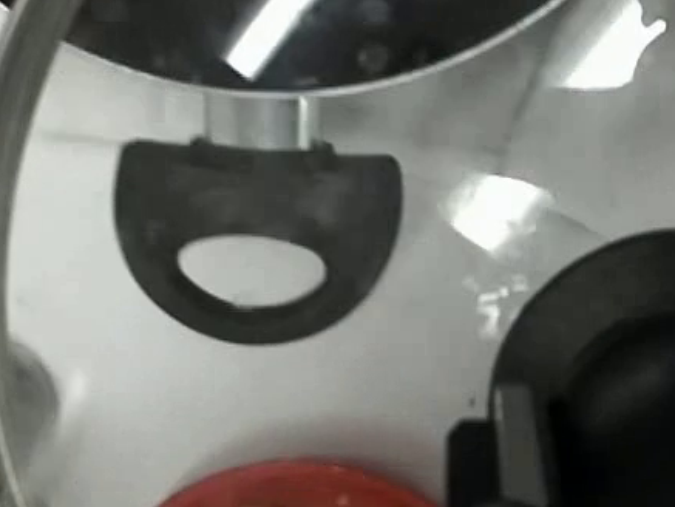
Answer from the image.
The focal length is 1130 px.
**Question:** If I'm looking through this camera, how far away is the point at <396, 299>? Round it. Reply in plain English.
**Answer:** Looks like 45 cm.

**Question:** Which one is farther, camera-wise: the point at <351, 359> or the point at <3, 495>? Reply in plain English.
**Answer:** It's the point at <351, 359>.

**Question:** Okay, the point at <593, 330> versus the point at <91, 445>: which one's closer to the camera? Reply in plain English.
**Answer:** The point at <593, 330> is nearer the lens.

